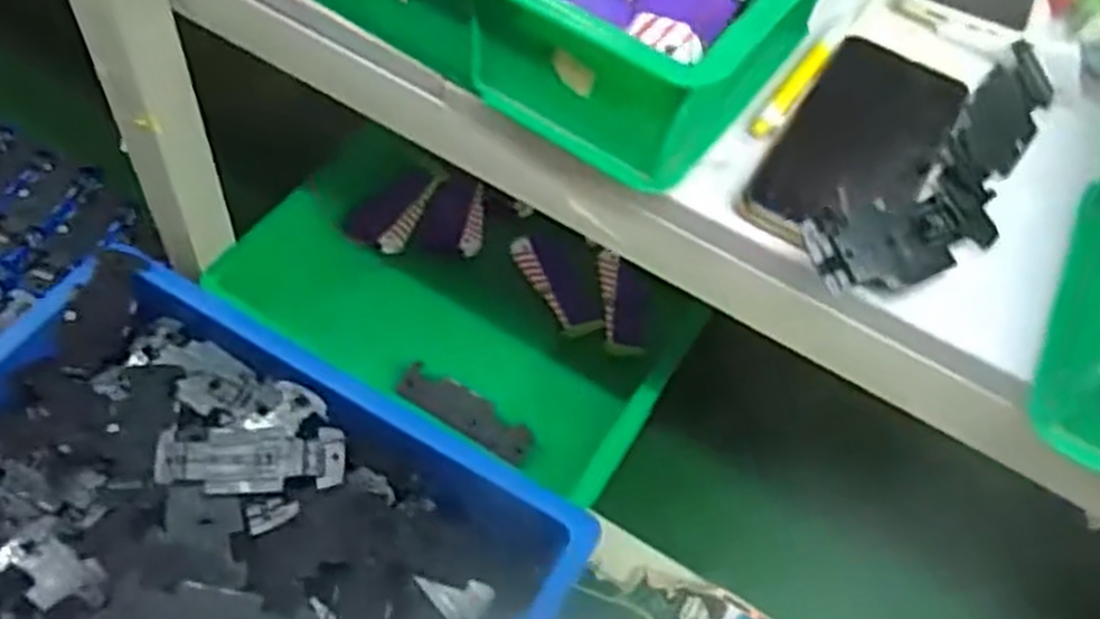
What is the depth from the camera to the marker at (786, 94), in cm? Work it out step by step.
Edge pixels: (826, 40), (755, 139)
True size parallel to the image plane ~ 6.6 cm
Size in pixels = sqrt((826 - 755)**2 + (139 - 40)**2) = 122 px
Focal length ~ 900 px
Depth = focal length * true size / size in pixels = 900 * 6.6 / 122 = 48.7 cm
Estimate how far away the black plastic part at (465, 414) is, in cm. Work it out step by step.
Edge pixels: (402, 374), (531, 452)
True size parallel to the image plane ~ 12.6 cm
Size in pixels = sqrt((531 - 402)**2 + (452 - 374)**2) = 151 px
Depth = focal length * true size / size in pixels = 900 * 12.6 / 151 = 75.1 cm
